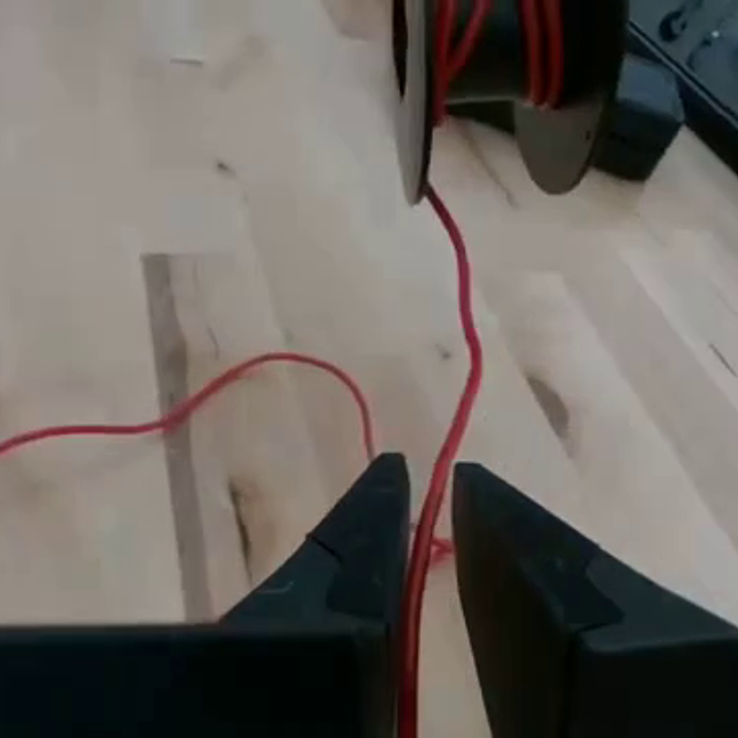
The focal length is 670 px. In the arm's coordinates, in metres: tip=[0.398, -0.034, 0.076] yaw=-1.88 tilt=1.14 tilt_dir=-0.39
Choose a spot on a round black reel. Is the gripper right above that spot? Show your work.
Round black reel: pixel (560, 132)
Spot straight below the gripper: (351, 669)
Gap right in the picture ≈ 0.025 m
Gap up in the picture ≈ 0.073 m
Picture right, in the arm's axes = (cos(yaw), sin(yaw)) = (cos(-1.88), sin(-1.88)) = (-0.304, -0.953)
Picture up, in the arm's axes = (-sin(yaw), cos(yaw)) = (0.953, -0.304)
Move = gap right × picture right + gap up × picture up = 0.025 × (-0.304, -0.953) + 0.073 × (0.953, -0.304) = (0.062, -0.046) m
Target = tip + move = (0.398, -0.034) + (0.062, -0.046) = (0.460, -0.080) m
Length of the move = √(0.062² + (-0.046)²) = 0.077 m
Lined up (within 0.02 m)? 0.077 ≥ 0.02, so no
